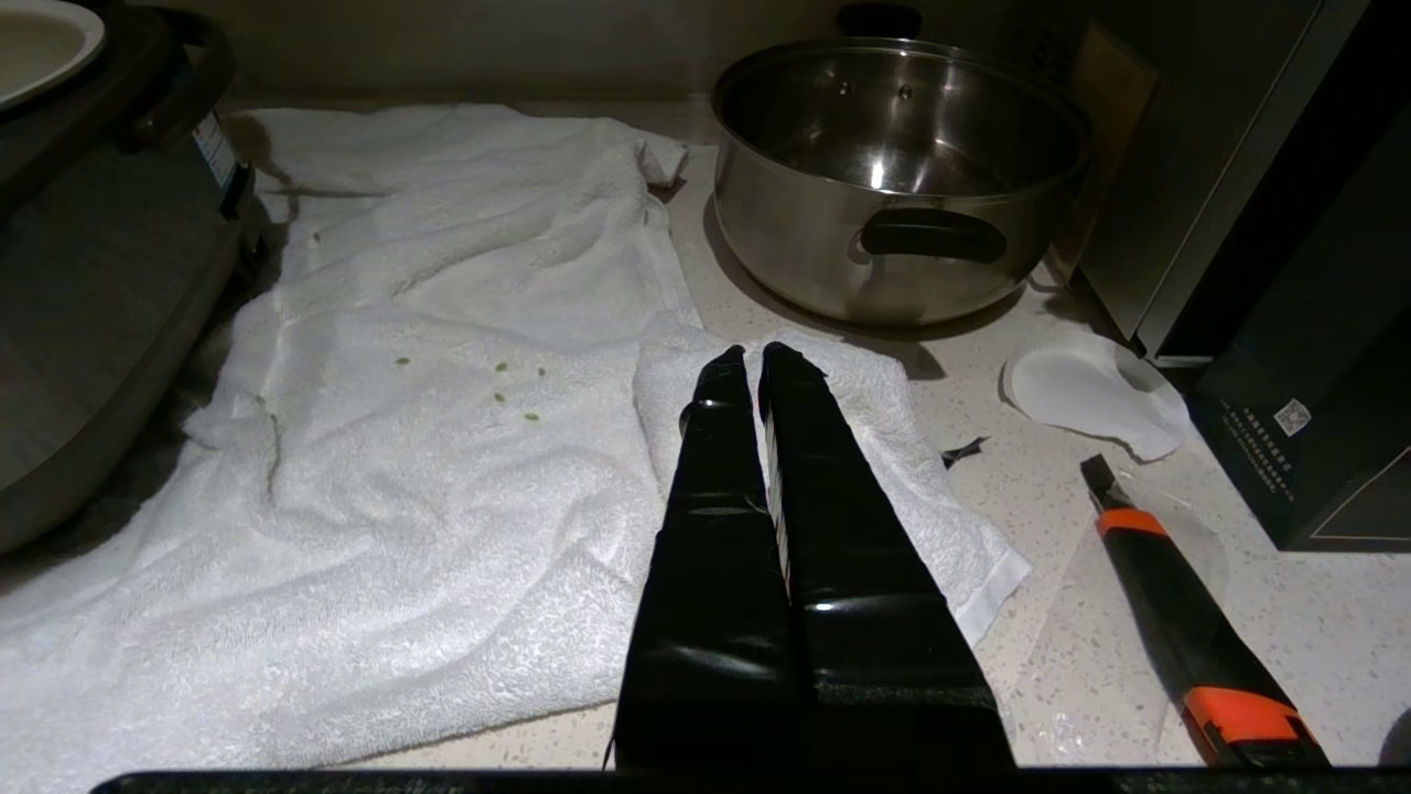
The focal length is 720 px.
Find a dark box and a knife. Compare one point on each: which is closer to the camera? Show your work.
Dark box: pixel (1312, 363), depth ≈ 35.8 cm
Knife: pixel (1191, 618), depth ≈ 31.8 cm
Compare the depths: 31.8 < 35.8
Closer: knife
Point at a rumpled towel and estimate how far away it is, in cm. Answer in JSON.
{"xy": [441, 363], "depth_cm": 43.2}
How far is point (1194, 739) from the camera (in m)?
0.294
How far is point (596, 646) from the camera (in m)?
0.305
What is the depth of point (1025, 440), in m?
0.408
